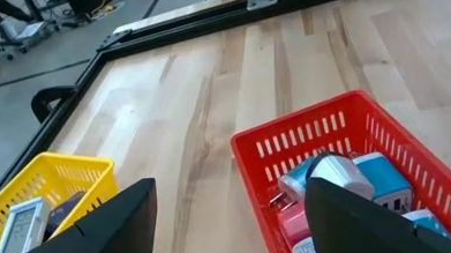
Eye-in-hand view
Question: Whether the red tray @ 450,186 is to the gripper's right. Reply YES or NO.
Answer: YES

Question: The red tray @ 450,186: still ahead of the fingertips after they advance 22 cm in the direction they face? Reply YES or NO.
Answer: NO

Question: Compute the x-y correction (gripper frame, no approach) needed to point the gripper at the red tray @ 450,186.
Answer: 13.0 cm to the right / 4.7 cm down

